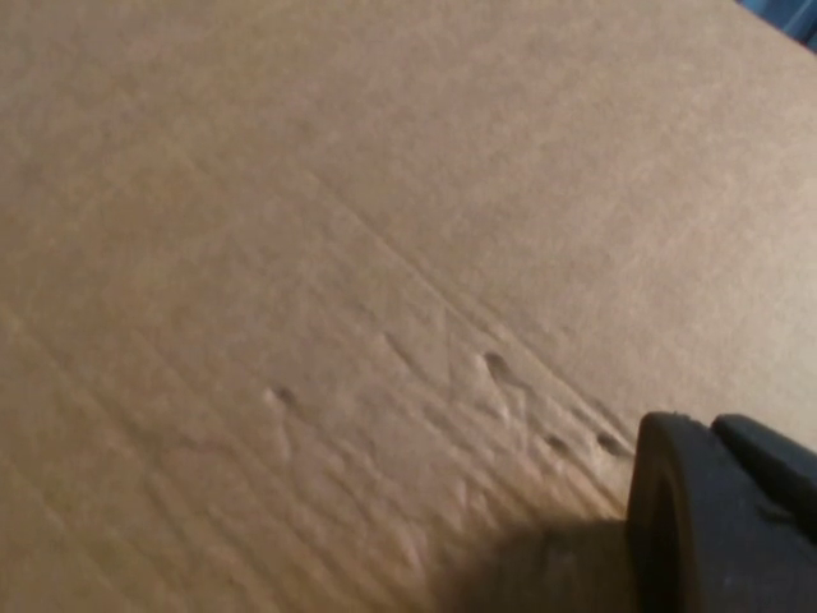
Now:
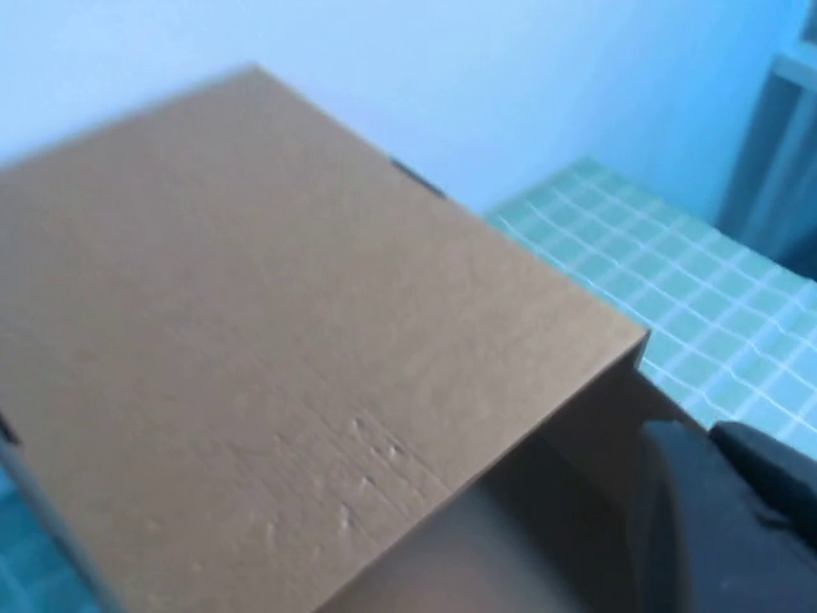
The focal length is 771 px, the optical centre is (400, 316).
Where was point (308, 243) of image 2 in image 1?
out of view
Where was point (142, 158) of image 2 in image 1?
out of view
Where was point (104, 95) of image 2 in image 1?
out of view
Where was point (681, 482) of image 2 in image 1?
on the gripper
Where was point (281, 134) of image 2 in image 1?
out of view
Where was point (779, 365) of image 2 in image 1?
out of view
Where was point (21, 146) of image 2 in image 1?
out of view
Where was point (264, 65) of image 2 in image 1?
out of view
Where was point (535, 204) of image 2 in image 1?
out of view
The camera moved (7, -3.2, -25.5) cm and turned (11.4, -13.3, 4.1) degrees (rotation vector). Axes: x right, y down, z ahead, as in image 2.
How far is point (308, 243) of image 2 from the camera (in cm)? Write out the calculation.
Same point in image 1: out of view, so can't triangulate
Estimated depth ~ 44.3 cm
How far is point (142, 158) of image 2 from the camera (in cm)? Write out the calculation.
Same point in image 1: out of view, so can't triangulate
Estimated depth ~ 48.7 cm
